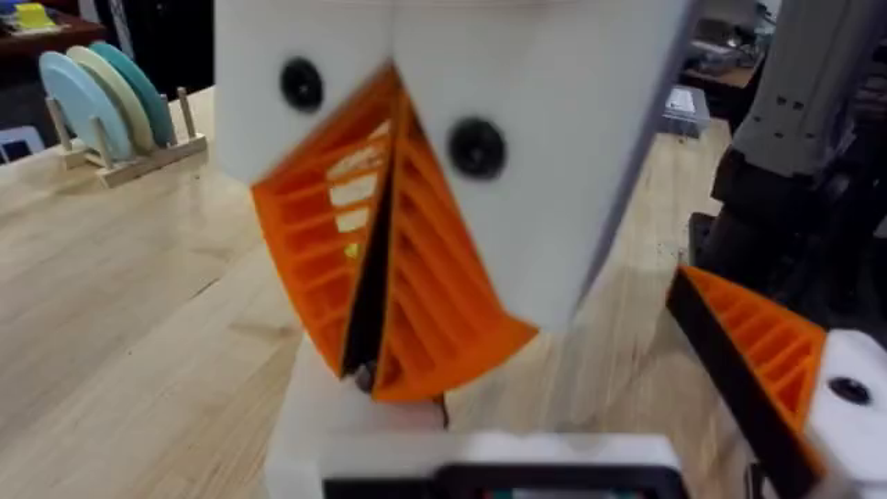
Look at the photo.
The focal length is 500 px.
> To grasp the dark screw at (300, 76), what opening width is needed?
My estimate is 1.2 cm.
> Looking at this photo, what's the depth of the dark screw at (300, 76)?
The dark screw at (300, 76) sits about 11.4 cm away.
